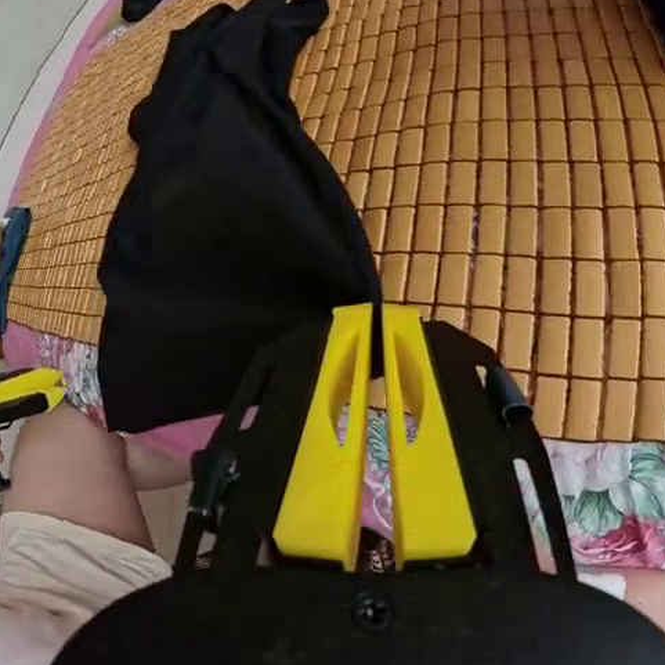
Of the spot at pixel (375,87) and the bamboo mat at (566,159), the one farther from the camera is the spot at pixel (375,87).
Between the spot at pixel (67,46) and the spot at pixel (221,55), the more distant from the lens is the spot at pixel (67,46).
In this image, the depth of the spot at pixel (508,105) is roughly 28.4 centimetres.
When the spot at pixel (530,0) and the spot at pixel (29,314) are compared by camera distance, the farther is the spot at pixel (29,314).
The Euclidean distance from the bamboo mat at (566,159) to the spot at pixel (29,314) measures 95.6 centimetres.
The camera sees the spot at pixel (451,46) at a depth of 32.4 centimetres.
